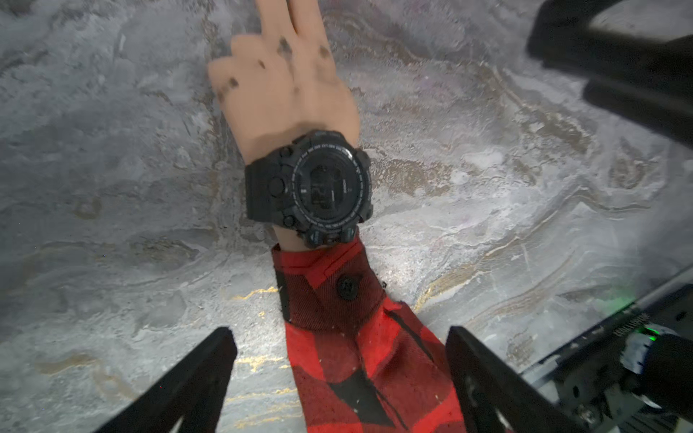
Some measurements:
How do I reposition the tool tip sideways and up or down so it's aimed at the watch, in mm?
16 millimeters left / 43 millimeters up.

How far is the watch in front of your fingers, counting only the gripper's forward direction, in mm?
49 millimeters.

